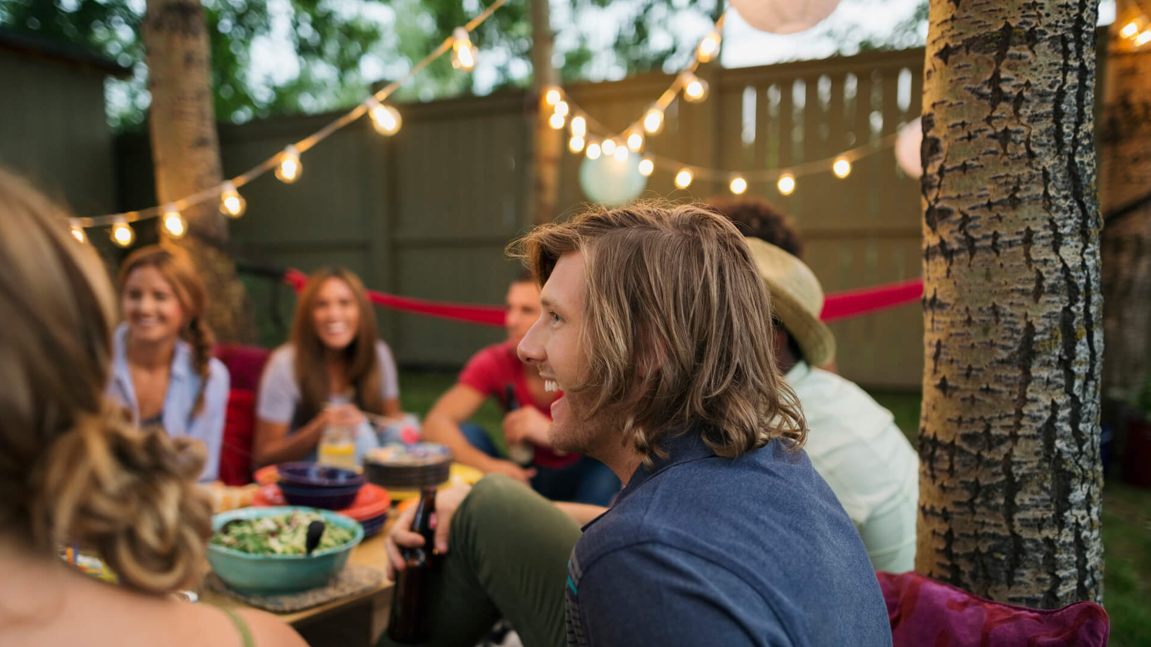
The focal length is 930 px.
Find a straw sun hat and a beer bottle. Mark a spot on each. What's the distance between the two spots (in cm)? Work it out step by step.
Straw sun hat: pixel (795, 300), depth ~ 149.9 cm
Beer bottle: pixel (416, 579), depth ~ 143.3 cm
Offset across the image ~ 74.3 cm
Depth offset = 149.9 - 143.3 = 6.6 cm
Straight-line distance = sqrt(offset across the image**2 + depth offset**2) = sqrt(74.3**2 + 6.6**2) = 74.6 cm
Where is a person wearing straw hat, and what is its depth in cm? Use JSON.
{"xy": [841, 418], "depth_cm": 146.8}
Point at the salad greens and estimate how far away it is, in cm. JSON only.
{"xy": [278, 534], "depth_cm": 136.5}
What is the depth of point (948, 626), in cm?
99.7
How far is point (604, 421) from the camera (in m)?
0.947
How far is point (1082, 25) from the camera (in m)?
1.150
